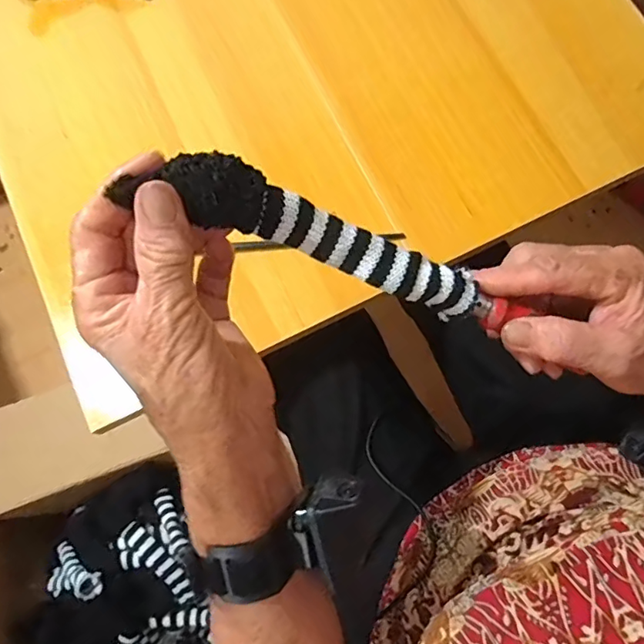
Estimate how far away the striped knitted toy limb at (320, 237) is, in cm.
25.0
